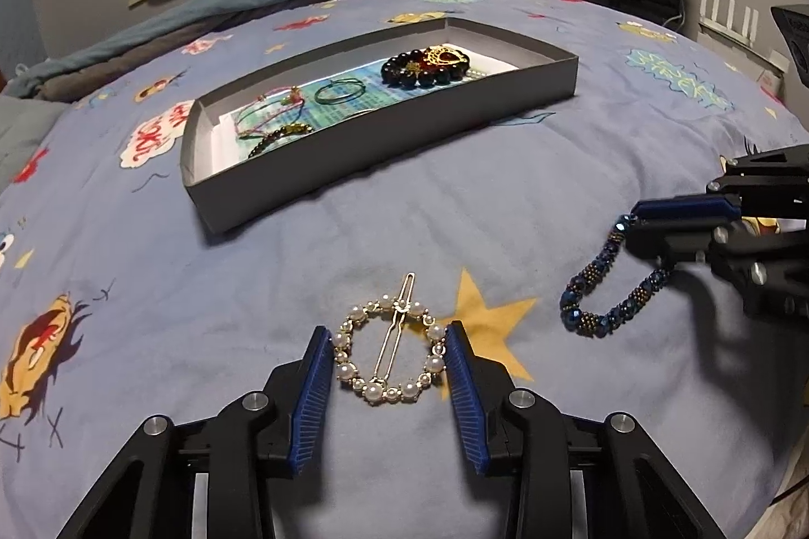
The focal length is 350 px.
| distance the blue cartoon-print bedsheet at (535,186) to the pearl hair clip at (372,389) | 13 cm |
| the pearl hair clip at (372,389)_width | 4 cm |
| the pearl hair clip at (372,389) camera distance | 11 cm |
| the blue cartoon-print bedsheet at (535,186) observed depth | 17 cm |
